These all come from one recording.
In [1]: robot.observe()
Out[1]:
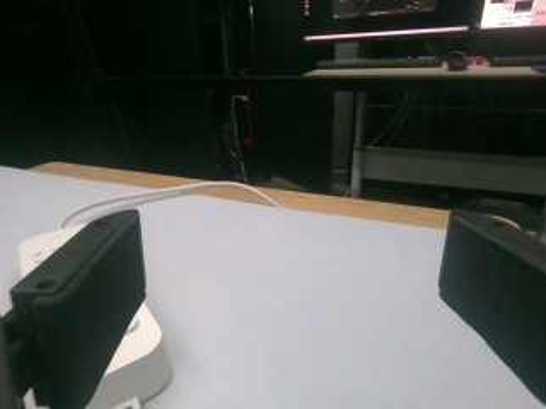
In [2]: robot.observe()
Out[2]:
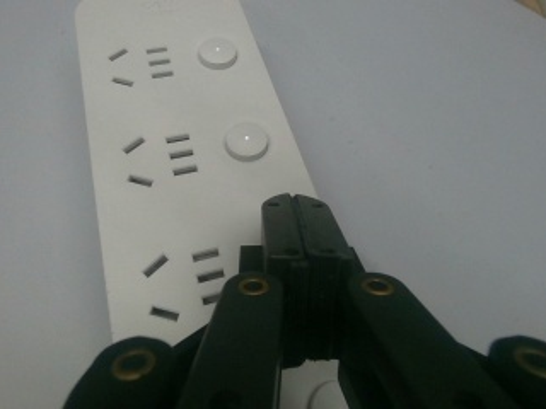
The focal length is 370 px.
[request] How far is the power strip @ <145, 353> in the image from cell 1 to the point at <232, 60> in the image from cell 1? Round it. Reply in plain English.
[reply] The point at <232, 60> in the image from cell 1 lies at a distance from the power strip @ <145, 353> in the image from cell 1 of about 7 feet.
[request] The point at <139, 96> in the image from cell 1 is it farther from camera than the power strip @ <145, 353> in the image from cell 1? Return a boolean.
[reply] true
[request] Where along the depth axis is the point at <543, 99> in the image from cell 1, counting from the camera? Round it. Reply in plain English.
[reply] Seen from the camera, the point at <543, 99> in the image from cell 1 lies at a depth of 5 feet.
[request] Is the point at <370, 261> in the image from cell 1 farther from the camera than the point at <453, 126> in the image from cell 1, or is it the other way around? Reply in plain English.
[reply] Seen from the camera, of the point at <370, 261> in the image from cell 1 and the point at <453, 126> in the image from cell 1 the further one is the point at <453, 126> in the image from cell 1.
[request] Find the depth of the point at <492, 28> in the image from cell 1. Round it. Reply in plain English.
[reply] The camera sees the point at <492, 28> in the image from cell 1 at a depth of 4 feet.
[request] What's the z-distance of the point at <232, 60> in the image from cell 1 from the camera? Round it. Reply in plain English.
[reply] The camera depth at the point at <232, 60> in the image from cell 1 is 7 feet.
